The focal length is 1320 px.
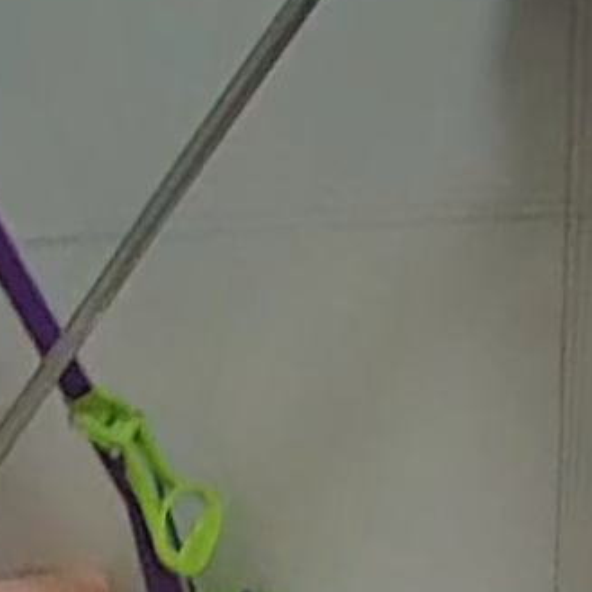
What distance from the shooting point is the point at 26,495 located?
1.142m

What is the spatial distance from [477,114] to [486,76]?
53mm

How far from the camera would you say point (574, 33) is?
0.894 meters

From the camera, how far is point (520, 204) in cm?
114.6

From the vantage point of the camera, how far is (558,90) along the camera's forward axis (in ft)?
3.220

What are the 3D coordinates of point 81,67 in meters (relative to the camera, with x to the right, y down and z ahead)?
(-0.173, -0.185, 1.074)

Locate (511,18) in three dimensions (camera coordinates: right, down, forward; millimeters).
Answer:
(150, -192, 915)

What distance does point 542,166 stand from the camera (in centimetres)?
108.9

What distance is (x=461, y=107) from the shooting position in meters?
1.038

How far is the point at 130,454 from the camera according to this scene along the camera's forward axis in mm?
982

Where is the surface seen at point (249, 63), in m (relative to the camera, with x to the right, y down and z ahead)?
(-0.034, -0.168, 0.958)

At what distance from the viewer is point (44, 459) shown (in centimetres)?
112.3

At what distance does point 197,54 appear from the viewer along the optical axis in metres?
0.980

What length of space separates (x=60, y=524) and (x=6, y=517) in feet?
0.155
